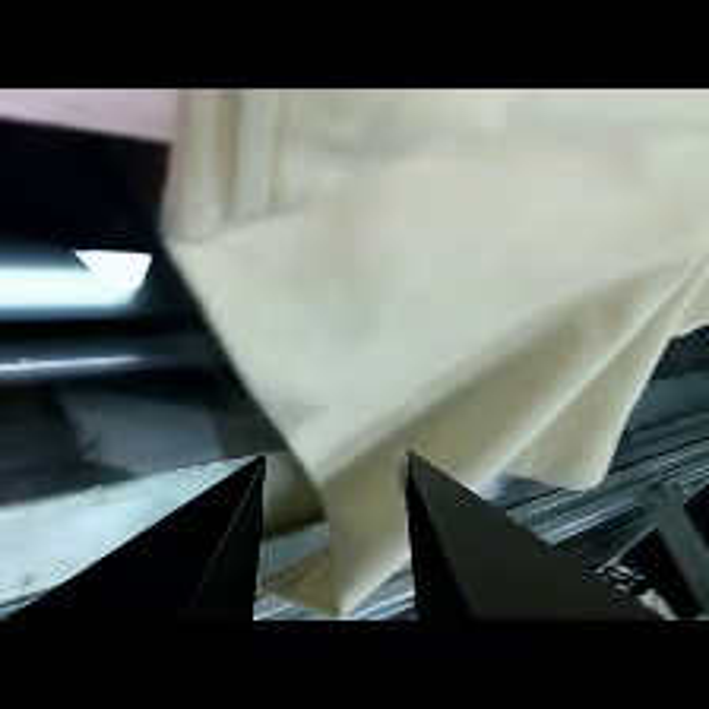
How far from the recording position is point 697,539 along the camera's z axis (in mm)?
460

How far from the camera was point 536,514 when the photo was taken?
40.4 centimetres

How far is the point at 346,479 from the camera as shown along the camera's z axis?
249 mm

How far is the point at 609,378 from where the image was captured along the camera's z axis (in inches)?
12.56

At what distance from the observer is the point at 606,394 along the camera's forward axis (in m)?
0.32

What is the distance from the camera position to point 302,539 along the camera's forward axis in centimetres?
26.6

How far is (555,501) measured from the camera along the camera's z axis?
0.40m

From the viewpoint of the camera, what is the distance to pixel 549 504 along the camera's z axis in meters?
0.40

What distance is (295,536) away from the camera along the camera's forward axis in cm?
26.1
